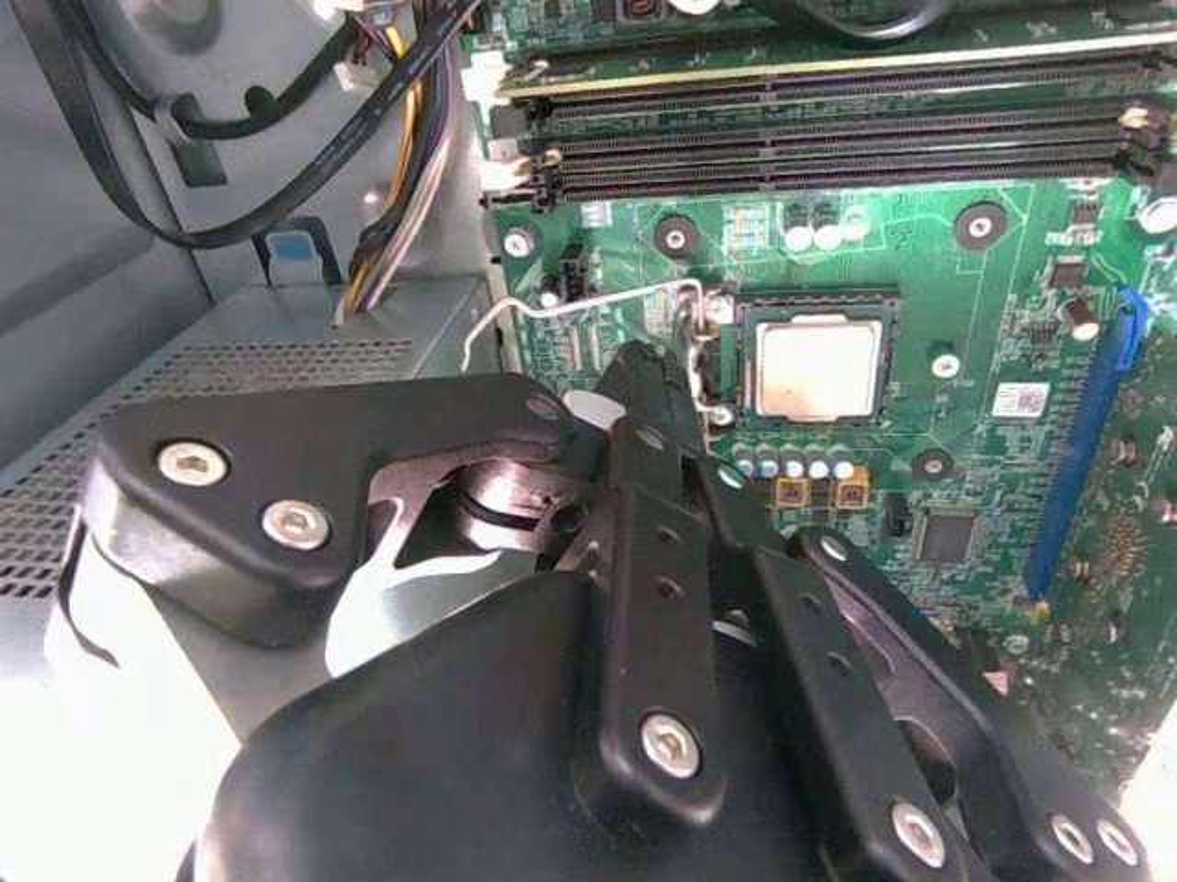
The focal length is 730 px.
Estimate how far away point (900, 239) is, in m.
0.186
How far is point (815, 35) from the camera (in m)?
0.138
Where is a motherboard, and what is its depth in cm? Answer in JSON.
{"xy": [896, 252], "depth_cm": 18.8}
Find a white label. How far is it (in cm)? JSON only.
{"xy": [1019, 399], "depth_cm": 20.6}
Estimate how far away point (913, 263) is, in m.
0.189
